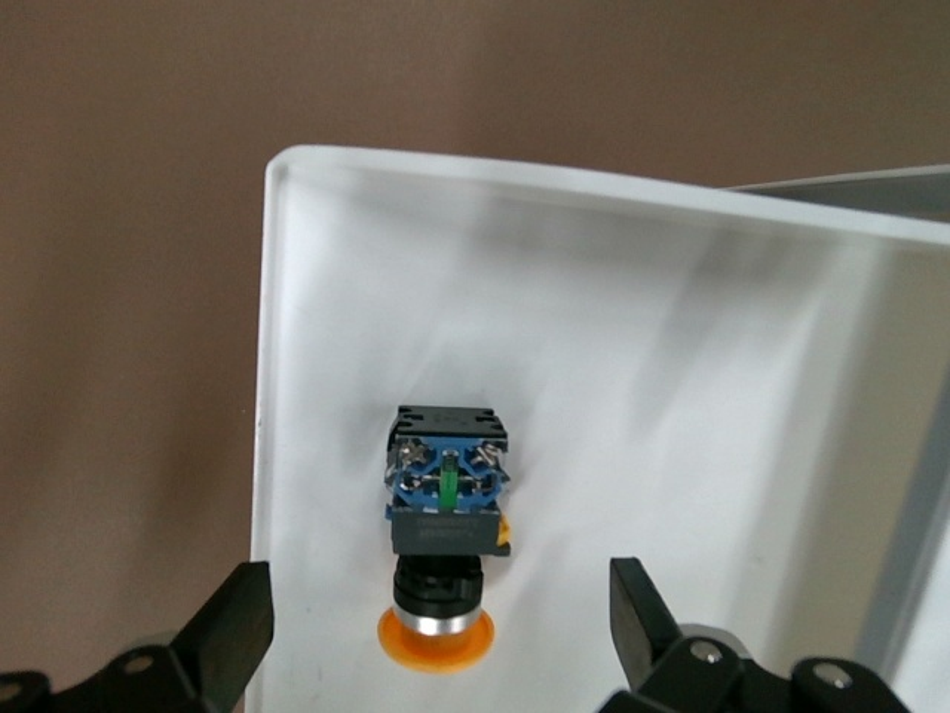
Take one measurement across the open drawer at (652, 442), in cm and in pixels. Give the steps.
Physical size ≈ 19.3 cm
Edges: (257, 428), (920, 453)
Size in pixels = √((920 − 257)² + (453 − 428)²) = 663 px
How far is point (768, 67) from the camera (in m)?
0.39
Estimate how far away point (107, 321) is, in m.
0.37
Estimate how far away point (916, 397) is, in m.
0.16
